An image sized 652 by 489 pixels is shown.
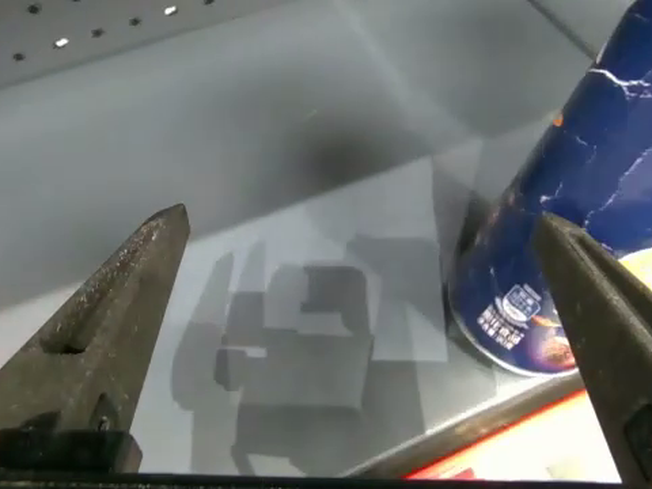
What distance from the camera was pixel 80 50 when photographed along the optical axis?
0.296 metres

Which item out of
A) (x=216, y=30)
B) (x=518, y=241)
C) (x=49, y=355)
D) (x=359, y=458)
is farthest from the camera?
(x=216, y=30)

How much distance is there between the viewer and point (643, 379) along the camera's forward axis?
0.082 metres

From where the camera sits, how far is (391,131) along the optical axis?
10.07 inches

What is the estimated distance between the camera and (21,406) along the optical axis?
2.68 inches

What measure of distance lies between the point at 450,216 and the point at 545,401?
0.094 metres

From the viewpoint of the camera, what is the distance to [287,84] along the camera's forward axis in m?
0.278

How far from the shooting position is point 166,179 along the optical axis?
24.5 centimetres

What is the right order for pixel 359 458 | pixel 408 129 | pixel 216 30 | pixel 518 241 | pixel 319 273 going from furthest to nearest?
pixel 216 30 → pixel 408 129 → pixel 319 273 → pixel 359 458 → pixel 518 241

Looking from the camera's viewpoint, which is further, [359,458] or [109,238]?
[109,238]

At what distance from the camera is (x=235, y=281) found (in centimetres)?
21.3

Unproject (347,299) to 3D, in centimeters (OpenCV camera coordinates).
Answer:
(1.0, 2.5, 20.7)

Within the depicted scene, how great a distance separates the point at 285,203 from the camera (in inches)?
9.21

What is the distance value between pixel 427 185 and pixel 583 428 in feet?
0.433

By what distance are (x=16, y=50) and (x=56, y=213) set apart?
127 millimetres

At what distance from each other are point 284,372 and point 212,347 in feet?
0.114

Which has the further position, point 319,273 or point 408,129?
point 408,129

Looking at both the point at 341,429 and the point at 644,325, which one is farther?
the point at 341,429

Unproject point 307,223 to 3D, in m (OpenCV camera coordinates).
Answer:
(-0.009, -0.011, 0.228)

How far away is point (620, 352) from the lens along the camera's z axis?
89 millimetres

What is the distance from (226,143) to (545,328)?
0.189 meters

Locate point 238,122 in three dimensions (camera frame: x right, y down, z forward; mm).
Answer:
(-52, -72, 264)
